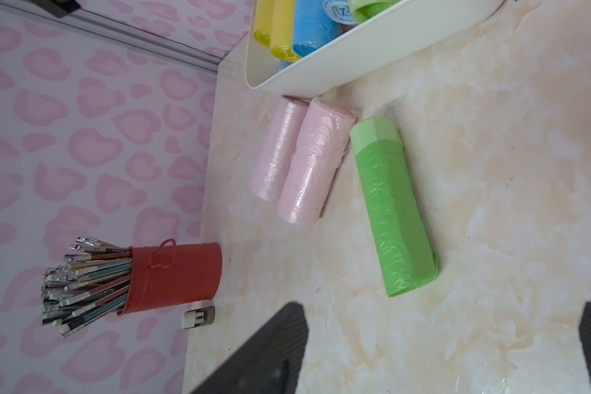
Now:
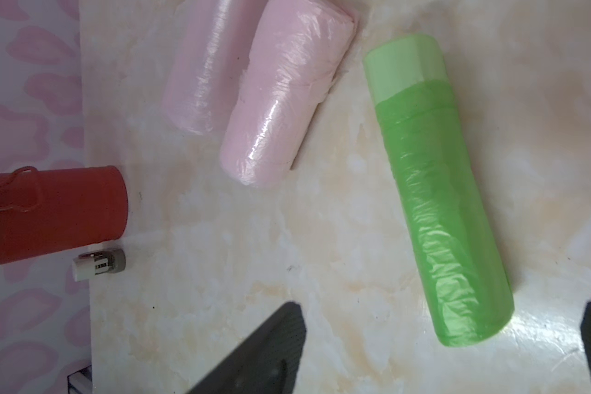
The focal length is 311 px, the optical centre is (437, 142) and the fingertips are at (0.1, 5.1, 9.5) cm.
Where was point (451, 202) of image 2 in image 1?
[389, 203]
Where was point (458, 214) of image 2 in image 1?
[393, 209]
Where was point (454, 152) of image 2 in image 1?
[394, 177]
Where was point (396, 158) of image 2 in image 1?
[363, 184]
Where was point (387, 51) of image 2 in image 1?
[359, 127]
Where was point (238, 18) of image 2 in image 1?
[294, 126]
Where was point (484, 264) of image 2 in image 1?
[410, 240]
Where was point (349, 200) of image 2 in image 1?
[352, 229]
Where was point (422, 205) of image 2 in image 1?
[375, 208]
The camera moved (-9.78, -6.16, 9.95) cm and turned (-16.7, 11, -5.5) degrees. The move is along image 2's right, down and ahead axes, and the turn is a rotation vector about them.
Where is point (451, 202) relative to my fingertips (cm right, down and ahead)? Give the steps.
In image 1: (389, 203)
Lens distortion: small
Without the rotation = (389, 203) rotated by (16.7, -11, 5.5) degrees = (324, 104)
Disparity in x = 324 − 451 = -127 px
Pixels from centre = 324 − 437 = -113 px
Depth = (focal length × move right − pixels from centre × move ahead) ÷ disparity = (311 × (-9.78) − (-113) × 9.95) ÷ (-127) = (-3041.58 − (-1124.35)) ÷ (-127) = -1917.23 ÷ (-127) = 15.1 cm
Right of the camera ≈ 0.7 cm
Down from the camera ≈ 2.7 cm
Offset = (right, down, depth) − fingertips = (0.7, 2.7, 15.1) − (0.1, 5.1, 9.5) = (0.6, -2.4, 5.6) cm
Would the fingertips close on that exact spot? no
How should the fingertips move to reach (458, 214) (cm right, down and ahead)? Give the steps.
In image 1: (393, 209)
Lens distortion: small
Without the rotation = (393, 209) rotated by (16.7, -11, 5.5) degrees = (329, 111)
Disparity in x = 329 − 458 = -129 px
Pixels from centre = 329 − 437 = -108 px
Depth = (focal length × move right − pixels from centre × move ahead) ÷ disparity = (311 × (-9.78) − (-108) × 9.95) ÷ (-129) = (-3041.58 − (-1074.6)) ÷ (-129) = -1966.98 ÷ (-129) = 15.2 cm
Right of the camera ≈ 1.0 cm
Down from the camera ≈ 3.3 cm
Offset = (right, down, depth) − fingertips = (1.0, 3.3, 15.2) − (0.1, 5.1, 9.5) = (0.9, -1.8, 5.7) cm
Would the fingertips close on that exact spot? no
